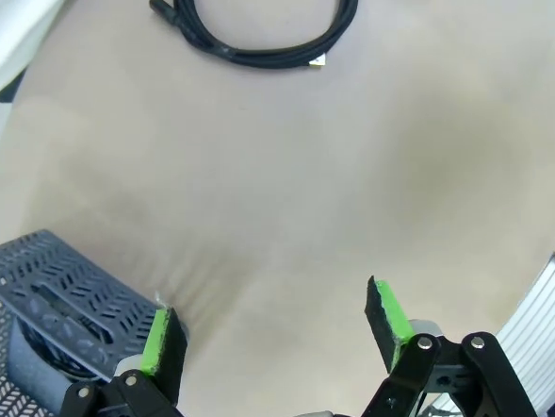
Tell me the distance from the viewpoint to the grey basket at 40,294.
Options: 8 inches | 13 inches

8 inches

The grey basket at 40,294 to pixel 116,66, how far?
Options: 18 inches | 8 inches | 84 inches | 39 inches

8 inches

Pixel 73,255 from pixel 279,31, distance?
Options: 23 inches | 11 inches | 5 inches | 46 inches

11 inches

Distance of pixel 73,255 from camera < 5.2 inches?
Options: No | Yes

No

